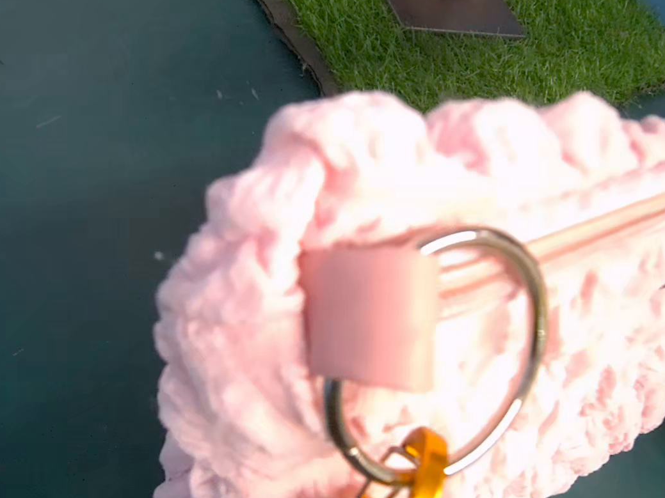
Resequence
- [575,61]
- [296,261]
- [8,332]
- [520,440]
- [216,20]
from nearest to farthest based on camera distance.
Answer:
[296,261] < [520,440] < [8,332] < [216,20] < [575,61]

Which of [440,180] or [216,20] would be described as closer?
[440,180]

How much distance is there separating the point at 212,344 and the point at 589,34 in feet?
1.68

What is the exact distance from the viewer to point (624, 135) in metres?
0.09

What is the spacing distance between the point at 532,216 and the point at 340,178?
0.04m

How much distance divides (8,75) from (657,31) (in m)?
0.61

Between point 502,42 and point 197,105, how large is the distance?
273 millimetres

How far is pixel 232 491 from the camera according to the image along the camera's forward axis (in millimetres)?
80

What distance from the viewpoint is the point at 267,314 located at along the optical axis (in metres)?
0.07

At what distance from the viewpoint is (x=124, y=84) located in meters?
0.24

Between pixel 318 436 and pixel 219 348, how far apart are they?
23 mm

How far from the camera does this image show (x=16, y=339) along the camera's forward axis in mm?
166

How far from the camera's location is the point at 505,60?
15.04 inches

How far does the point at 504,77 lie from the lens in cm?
37.0

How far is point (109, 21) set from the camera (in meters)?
0.26

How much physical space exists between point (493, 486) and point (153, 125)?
22.4cm

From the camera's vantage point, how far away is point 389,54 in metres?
0.33

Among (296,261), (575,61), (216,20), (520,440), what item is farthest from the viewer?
(575,61)

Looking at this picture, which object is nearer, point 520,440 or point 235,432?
point 235,432

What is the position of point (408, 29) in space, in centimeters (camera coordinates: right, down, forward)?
(5.6, -15.4, 35.1)

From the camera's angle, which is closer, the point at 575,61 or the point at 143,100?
the point at 143,100

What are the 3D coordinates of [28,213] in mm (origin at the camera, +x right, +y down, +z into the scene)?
(-139, -15, 191)

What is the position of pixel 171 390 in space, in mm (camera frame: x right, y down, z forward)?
(-32, 26, 80)
